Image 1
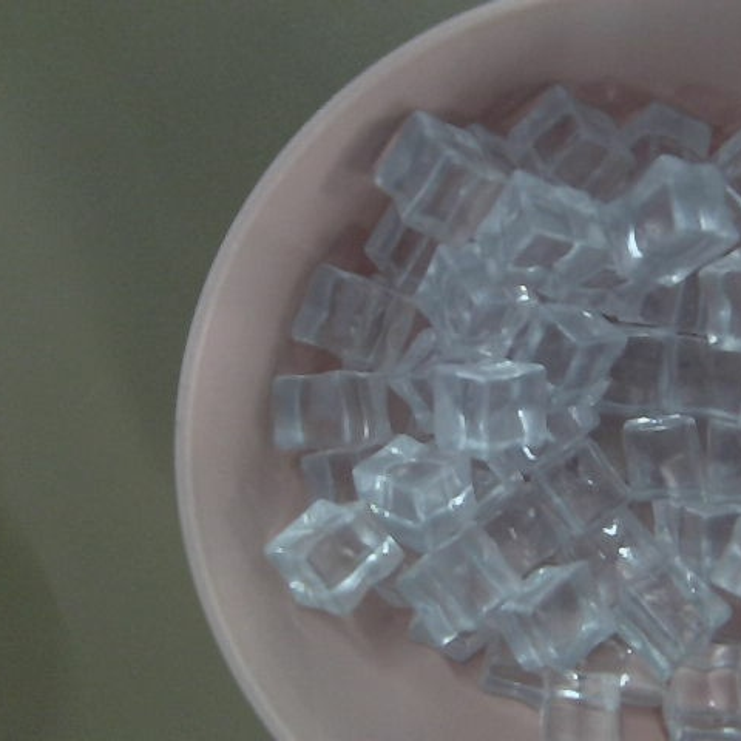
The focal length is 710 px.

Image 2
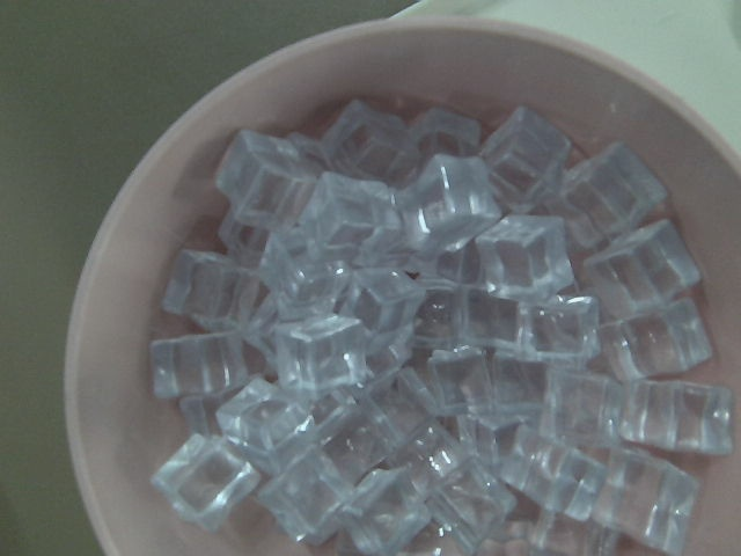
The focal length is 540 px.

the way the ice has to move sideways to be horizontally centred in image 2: right.
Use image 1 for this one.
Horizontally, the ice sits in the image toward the right.
